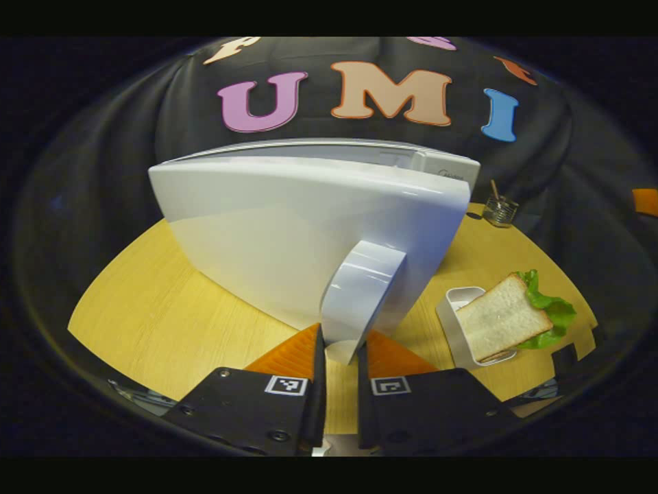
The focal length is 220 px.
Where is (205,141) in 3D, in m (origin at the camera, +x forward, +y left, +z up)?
(0.587, 0.435, 0.415)

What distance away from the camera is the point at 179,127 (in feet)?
1.743

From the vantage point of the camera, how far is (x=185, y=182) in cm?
15.3

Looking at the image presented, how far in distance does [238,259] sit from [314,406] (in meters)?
0.157

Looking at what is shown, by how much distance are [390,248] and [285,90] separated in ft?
2.178

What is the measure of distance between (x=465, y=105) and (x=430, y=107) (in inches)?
4.70

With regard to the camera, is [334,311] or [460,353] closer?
[334,311]

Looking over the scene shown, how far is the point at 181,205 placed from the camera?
18.3 centimetres

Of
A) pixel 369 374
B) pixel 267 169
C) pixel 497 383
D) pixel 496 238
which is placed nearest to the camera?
pixel 369 374

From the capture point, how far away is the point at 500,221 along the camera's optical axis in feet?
1.662

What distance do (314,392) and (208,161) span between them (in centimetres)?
17.4

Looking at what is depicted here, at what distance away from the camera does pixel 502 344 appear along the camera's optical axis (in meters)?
0.165

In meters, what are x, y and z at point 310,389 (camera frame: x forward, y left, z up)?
(0.069, 0.008, -0.063)

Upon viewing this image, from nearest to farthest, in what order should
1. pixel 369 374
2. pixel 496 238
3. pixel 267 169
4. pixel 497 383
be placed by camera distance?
pixel 369 374
pixel 267 169
pixel 497 383
pixel 496 238

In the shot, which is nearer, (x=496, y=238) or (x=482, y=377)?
(x=482, y=377)

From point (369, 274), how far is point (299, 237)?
0.052 m

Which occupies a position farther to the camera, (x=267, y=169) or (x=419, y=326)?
(x=419, y=326)

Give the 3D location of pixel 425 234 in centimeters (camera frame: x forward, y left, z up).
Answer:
(8.7, -4.1, 0.6)

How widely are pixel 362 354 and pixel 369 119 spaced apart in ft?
2.109

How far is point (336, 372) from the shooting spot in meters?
0.208

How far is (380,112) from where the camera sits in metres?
0.502

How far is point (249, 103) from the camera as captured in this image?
1.661 ft

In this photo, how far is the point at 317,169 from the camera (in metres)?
0.094
